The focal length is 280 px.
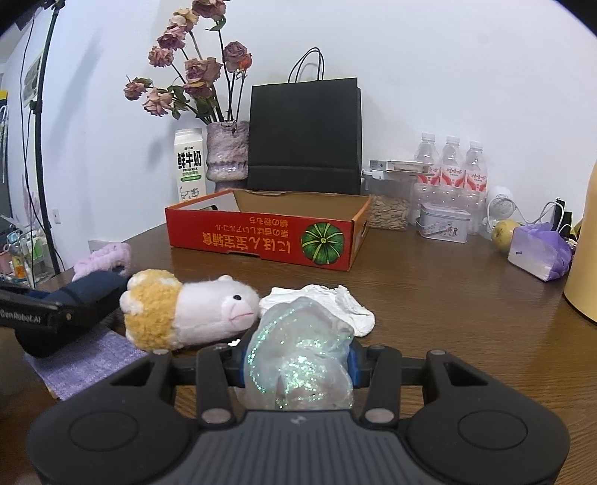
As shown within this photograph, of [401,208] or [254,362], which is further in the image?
[401,208]

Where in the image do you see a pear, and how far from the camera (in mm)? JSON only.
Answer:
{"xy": [504, 231], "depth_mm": 432}

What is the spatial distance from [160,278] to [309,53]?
64.6 centimetres

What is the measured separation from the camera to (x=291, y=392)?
0.090 metres

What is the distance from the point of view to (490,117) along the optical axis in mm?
483

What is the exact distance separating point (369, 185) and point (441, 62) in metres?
0.393

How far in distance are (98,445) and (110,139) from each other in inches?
46.54

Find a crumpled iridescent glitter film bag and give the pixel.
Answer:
(299, 358)

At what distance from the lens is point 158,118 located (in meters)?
0.734

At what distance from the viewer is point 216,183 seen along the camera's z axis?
0.642m

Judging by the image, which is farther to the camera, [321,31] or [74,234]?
[74,234]

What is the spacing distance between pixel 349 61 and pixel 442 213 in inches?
17.14

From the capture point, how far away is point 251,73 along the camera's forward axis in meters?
0.609

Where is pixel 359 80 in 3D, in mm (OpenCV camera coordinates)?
(146, -459, 552)

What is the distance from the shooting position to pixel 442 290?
0.321 metres

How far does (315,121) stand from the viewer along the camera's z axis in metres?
0.524

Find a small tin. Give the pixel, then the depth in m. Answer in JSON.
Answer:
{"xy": [444, 222], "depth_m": 0.502}

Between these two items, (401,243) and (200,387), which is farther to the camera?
(401,243)

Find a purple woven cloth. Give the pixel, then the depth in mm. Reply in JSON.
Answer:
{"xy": [89, 358], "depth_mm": 177}

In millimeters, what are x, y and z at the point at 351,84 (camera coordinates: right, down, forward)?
(103, -371, 462)

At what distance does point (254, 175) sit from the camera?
24.03 inches
